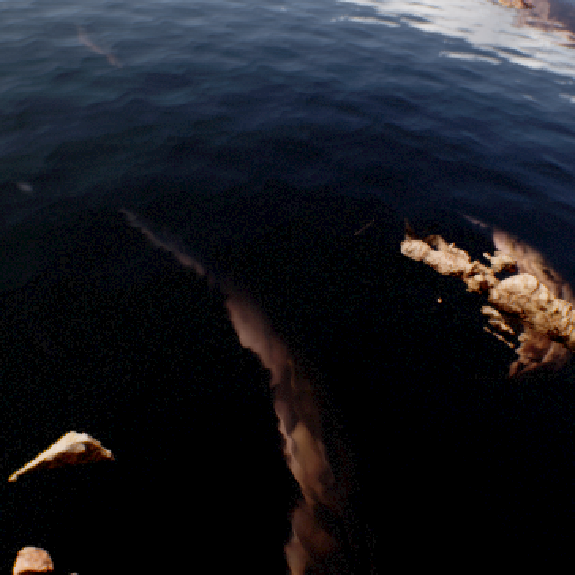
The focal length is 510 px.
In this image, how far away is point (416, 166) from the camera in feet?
167

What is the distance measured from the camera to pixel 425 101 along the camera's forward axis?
64.0m

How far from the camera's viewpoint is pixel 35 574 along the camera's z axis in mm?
21370

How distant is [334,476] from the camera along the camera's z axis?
86.0 feet

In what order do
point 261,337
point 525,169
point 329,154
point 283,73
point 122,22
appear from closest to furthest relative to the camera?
point 261,337 < point 329,154 < point 525,169 < point 283,73 < point 122,22

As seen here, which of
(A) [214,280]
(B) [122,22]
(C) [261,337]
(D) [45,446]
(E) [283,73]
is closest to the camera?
(D) [45,446]

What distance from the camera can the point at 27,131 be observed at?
1802 inches

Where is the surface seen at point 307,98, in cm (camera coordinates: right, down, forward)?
(237, -2305, 5969)

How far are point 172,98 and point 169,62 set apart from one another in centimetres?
1073

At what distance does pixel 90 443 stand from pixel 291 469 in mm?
9823

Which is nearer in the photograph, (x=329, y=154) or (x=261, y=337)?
(x=261, y=337)

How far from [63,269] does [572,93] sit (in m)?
76.1

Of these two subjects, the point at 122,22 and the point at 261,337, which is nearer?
the point at 261,337

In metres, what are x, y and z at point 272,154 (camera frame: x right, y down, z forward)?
(-1.50, -13.26, 48.81)

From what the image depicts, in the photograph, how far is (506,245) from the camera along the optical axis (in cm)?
4283

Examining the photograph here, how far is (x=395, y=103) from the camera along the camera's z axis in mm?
62283

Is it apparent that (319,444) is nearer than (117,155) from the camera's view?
Yes

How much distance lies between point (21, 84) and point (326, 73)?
37.3m

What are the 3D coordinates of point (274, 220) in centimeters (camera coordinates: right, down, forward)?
(-112, -561, 4100)

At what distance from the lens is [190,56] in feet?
212

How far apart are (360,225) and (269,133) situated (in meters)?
16.6

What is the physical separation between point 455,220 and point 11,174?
37730 millimetres

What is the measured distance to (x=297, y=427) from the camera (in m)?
27.9
